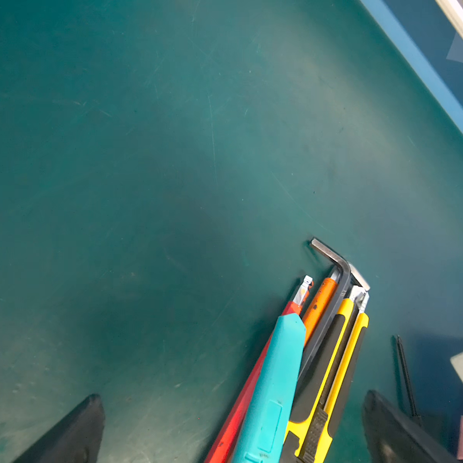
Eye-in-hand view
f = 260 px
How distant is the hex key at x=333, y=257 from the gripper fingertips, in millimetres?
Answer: 160
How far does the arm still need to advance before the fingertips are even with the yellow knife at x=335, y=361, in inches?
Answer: 3
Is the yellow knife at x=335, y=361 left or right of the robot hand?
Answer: right
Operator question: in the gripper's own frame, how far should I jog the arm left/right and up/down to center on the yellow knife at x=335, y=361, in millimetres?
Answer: 78 to the right / 70 down
